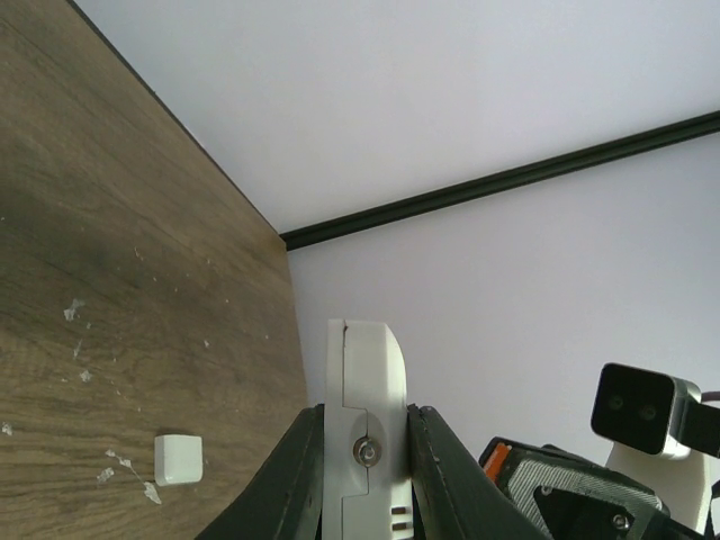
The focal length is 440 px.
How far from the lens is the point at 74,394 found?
0.932 feet

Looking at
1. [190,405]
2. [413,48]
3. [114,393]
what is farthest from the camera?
[413,48]

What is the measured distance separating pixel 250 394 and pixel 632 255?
686mm

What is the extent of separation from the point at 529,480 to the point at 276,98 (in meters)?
0.550

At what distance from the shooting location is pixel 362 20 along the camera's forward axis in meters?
0.506

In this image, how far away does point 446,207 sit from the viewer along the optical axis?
89.0 centimetres

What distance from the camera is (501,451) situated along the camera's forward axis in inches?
7.21

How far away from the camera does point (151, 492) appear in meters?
0.328

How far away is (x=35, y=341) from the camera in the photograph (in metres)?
0.266

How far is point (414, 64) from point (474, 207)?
0.365 m

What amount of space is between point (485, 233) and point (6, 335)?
0.754m

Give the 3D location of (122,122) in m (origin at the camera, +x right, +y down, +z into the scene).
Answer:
(-0.234, -0.146, 0.421)

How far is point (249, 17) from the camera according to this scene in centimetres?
47.5

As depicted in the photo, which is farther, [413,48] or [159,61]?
[413,48]

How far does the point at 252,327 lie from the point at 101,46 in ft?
1.168

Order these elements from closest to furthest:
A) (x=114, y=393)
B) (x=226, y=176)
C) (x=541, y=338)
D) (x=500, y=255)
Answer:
(x=114, y=393), (x=226, y=176), (x=541, y=338), (x=500, y=255)

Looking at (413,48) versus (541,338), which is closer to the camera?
(413,48)

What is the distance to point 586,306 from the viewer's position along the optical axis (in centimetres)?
76.3

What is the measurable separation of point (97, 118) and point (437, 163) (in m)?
0.555

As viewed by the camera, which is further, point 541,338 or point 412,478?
point 541,338

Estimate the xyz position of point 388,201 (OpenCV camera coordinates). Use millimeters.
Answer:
(48, -144, 883)

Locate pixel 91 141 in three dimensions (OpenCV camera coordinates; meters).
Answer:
(-0.231, -0.112, 0.369)

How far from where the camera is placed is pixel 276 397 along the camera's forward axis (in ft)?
2.003
